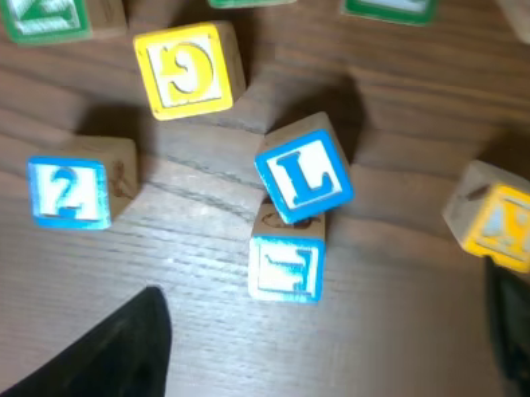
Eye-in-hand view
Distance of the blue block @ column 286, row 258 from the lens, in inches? roughly 6.9 in
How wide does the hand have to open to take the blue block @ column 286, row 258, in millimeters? roughly 29 mm
